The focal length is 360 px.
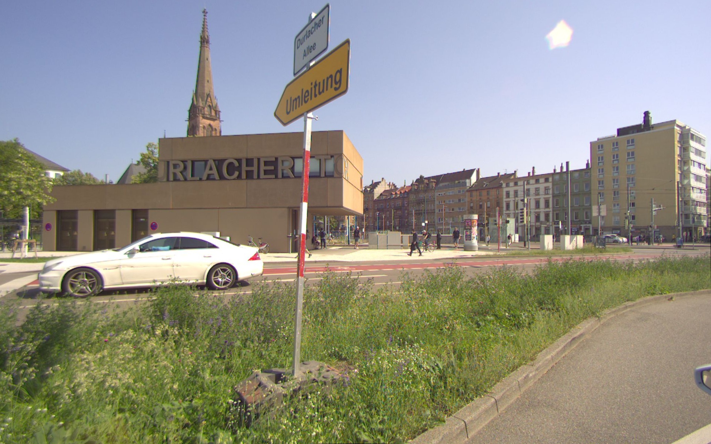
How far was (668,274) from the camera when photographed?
8740 mm

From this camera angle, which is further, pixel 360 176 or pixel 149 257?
pixel 360 176

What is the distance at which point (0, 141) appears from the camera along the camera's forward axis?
247 ft

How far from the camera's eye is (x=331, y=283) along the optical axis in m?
6.81

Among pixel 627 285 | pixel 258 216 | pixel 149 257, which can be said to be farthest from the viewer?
pixel 258 216

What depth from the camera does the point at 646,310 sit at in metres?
6.65

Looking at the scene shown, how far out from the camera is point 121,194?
2517 centimetres

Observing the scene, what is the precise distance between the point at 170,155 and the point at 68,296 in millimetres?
19306

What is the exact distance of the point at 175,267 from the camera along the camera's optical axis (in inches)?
342

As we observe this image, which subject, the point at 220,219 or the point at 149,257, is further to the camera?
the point at 220,219

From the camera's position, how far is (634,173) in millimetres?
79662

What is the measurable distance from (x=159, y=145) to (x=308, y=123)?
85.6 ft

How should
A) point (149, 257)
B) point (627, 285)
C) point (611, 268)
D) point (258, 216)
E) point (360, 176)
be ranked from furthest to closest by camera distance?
point (360, 176), point (258, 216), point (611, 268), point (149, 257), point (627, 285)

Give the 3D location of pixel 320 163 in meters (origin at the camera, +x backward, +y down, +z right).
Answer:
(-23.11, -3.74, -2.39)

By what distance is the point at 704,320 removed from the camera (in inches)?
236

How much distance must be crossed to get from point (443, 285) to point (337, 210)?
70.4 feet

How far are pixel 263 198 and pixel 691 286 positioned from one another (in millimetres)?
20799

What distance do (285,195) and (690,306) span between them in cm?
2009

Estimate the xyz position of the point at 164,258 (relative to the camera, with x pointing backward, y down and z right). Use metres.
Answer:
(-8.57, 0.77, -4.55)

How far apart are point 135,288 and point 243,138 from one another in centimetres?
1691

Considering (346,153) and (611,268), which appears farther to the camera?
(346,153)

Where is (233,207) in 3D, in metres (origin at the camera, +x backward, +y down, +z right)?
(-23.99, -1.07, -8.19)

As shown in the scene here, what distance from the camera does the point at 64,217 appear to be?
86.3ft
